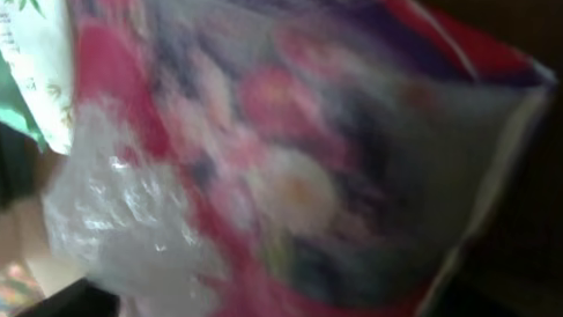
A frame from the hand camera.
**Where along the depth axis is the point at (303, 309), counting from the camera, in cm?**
Around 7.8 cm

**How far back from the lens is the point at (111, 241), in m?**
Around 0.086 m

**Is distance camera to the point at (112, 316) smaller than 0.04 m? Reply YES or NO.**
NO

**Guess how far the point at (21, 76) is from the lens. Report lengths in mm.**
Around 277 mm

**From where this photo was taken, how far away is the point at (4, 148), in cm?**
Around 54.5 cm

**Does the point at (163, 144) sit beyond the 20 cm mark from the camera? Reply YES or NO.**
NO

